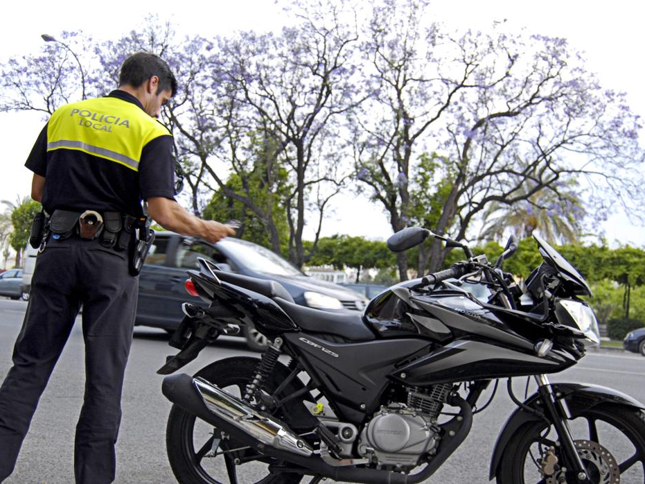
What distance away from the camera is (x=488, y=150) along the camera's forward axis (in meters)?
25.0

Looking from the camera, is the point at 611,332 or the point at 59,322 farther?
the point at 611,332

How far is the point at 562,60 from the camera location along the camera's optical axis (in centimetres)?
2349

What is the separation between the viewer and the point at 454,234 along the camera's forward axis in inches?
1061

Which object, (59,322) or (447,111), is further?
(447,111)

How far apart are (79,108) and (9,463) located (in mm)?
1493

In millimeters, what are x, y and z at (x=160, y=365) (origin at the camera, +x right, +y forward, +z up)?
(-1886, 8256, -1439)

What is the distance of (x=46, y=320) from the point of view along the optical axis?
2.94 m

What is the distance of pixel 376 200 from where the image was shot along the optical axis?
2876cm

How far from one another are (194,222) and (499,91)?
74.5ft

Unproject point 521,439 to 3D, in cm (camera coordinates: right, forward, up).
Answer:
(86, 315, -86)

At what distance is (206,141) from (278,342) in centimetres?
2339

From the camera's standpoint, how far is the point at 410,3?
78.3 ft

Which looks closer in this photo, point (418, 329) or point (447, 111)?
point (418, 329)

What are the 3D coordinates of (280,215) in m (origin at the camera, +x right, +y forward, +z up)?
(-2.23, 37.63, 1.40)

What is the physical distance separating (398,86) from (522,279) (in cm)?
2194

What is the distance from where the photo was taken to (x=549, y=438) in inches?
123

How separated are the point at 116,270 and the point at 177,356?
1.94 feet

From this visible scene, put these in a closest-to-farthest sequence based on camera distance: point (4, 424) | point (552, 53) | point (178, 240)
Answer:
1. point (4, 424)
2. point (178, 240)
3. point (552, 53)

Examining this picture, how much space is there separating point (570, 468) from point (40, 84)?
25.9 m

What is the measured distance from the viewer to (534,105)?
79.2ft

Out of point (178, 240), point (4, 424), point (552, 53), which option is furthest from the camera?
point (552, 53)

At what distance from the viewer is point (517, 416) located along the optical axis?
10.4 ft
